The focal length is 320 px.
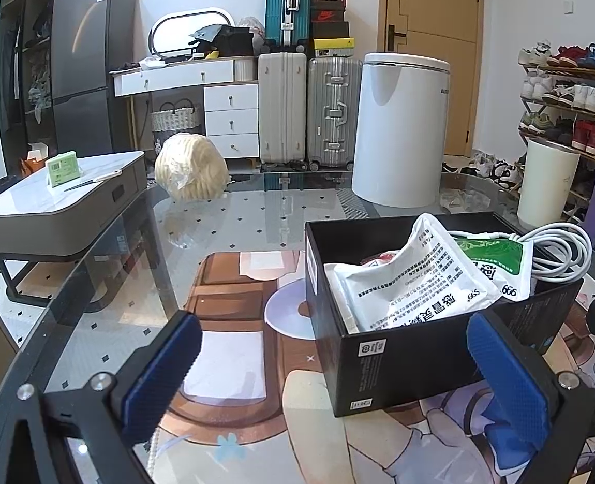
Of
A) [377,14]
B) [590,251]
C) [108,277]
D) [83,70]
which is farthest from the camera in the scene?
[377,14]

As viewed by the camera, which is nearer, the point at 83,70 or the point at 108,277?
the point at 108,277

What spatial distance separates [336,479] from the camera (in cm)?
13.4

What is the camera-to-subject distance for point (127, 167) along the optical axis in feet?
3.30

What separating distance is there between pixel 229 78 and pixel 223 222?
5.381 ft

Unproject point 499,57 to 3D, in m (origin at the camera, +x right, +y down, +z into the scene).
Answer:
(1.523, -1.414, 1.773)

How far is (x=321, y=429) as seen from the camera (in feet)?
0.53

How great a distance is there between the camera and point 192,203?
454 mm

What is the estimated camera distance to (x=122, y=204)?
3.286 feet

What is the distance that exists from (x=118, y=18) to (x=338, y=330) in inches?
96.36

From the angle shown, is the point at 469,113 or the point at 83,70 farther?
the point at 469,113

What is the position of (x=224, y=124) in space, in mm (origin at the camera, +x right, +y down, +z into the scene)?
(-470, -724, 1864)

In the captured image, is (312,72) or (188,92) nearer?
(312,72)

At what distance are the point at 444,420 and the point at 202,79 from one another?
200.7 centimetres

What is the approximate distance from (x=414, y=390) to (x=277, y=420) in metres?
0.08

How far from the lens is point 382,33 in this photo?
195.0 cm

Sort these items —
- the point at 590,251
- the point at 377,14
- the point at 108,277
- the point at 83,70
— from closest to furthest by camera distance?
the point at 590,251
the point at 108,277
the point at 83,70
the point at 377,14

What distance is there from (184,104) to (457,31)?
2.19 m

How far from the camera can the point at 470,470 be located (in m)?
0.12

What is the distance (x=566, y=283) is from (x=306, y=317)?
19.9 centimetres

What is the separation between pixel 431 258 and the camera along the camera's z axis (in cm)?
17.0

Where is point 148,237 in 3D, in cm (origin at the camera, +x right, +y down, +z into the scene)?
(-19.0, -0.3, 37.3)

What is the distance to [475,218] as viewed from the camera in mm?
249
